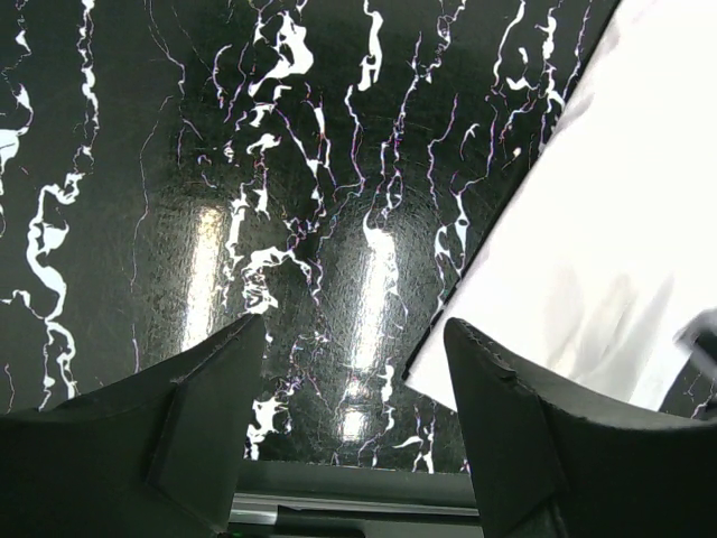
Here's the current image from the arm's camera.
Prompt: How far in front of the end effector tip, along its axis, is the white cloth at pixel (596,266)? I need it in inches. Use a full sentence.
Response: Projected onto the approach axis, the distance from the fingertips to the white cloth comes to 5.4 in.

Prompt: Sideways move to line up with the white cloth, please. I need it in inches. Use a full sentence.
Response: The left/right gap between the gripper fingers and the white cloth measures 7.1 in to the right.

